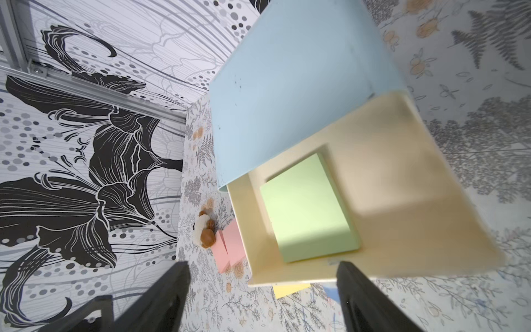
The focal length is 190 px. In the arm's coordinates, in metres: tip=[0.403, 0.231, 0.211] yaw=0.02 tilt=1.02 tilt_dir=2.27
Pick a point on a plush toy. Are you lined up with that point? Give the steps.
Plush toy: at (203, 238)
Where the gripper would land, going straight down: (336, 253)
Offset right in the picture ≈ -0.379 m
Offset up in the picture ≈ -0.017 m (measured in the arm's xy plane; from this camera angle, the point appears above the landing spot)
Picture right, in the arm's axes = (cos(yaw), sin(yaw)) = (cos(0.02), sin(0.02)) = (1.000, 0.020)
Picture up, in the arm's axes = (-sin(yaw), cos(yaw)) = (-0.020, 1.000)
Move = offset right * picture right + offset up * picture up = -0.379 * (1.000, 0.020) + (-0.017) * (-0.020, 1.000) = (-0.379, -0.025) m
Target = tip + move = (0.403, 0.231) + (-0.379, -0.025) = (0.024, 0.206) m
Length of the move = sqrt((-0.379)^2 + (-0.025)^2) = 0.380 m
Lined up (within 0.02 m)? 0.380 >= 0.02, so no
